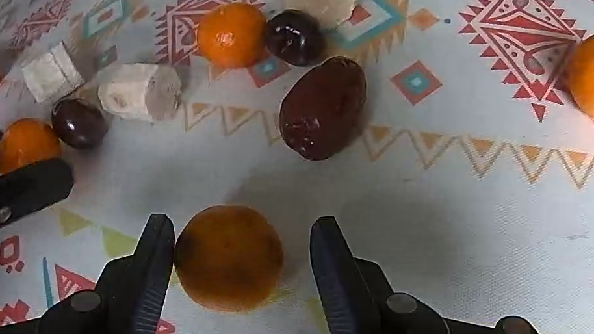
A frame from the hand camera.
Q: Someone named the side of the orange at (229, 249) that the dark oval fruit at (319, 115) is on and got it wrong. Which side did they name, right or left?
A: left
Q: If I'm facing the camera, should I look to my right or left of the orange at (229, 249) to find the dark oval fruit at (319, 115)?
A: left
